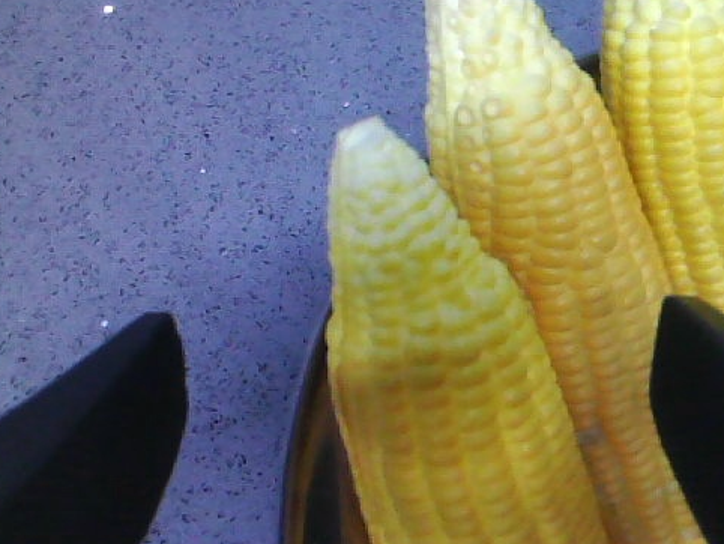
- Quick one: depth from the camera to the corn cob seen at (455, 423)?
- 134 millimetres
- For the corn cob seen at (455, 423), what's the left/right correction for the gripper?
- right by 7 millimetres
